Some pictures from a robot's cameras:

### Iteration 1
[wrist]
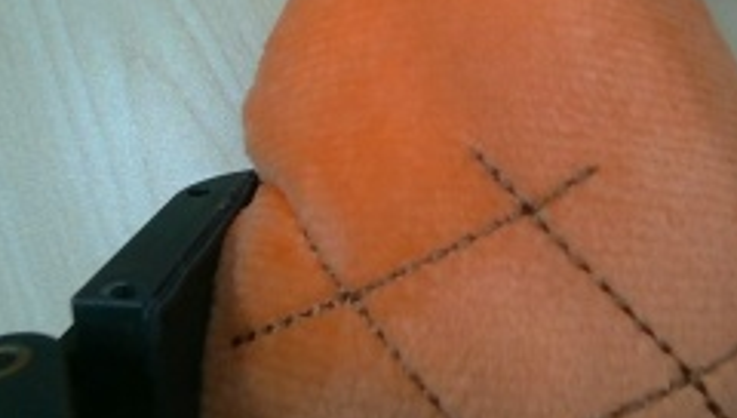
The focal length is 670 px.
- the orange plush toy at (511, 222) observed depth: 5.8 cm
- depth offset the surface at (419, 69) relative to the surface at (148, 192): -7.3 cm

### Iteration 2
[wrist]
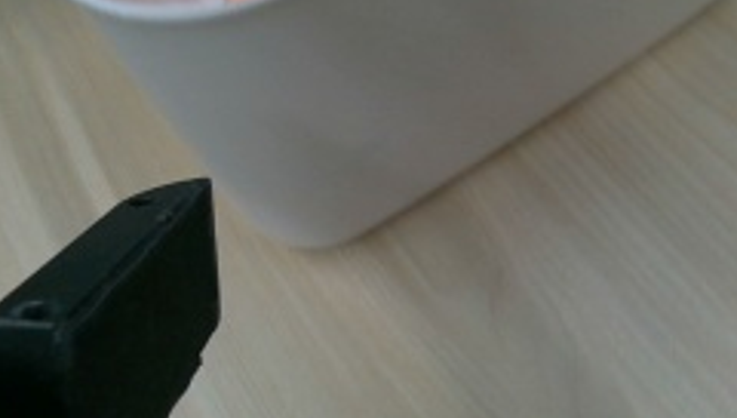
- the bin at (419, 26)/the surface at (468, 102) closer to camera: the bin at (419, 26)
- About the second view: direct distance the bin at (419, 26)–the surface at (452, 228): 12.1 cm
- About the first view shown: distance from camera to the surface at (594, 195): 5.8 cm
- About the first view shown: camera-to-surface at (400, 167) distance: 6.1 cm
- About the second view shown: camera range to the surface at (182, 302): 8.9 cm
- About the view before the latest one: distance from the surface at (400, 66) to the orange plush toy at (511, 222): 1.8 cm
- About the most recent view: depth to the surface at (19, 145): 29.4 cm
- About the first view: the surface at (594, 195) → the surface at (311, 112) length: 2.8 cm
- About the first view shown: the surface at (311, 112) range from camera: 6.7 cm
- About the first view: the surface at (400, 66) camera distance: 6.3 cm
